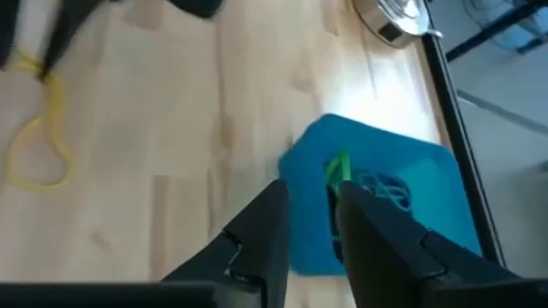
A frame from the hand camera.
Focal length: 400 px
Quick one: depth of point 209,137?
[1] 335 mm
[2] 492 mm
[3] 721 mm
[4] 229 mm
1
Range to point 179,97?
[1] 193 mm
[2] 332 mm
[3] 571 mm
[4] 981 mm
2
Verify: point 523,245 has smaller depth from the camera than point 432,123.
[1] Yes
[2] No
2
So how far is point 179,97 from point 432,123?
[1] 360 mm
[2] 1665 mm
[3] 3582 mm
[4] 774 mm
1
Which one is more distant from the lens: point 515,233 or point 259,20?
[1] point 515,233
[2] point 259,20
1
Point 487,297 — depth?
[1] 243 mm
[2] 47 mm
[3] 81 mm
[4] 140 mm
2
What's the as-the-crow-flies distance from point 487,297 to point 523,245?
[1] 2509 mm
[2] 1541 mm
1
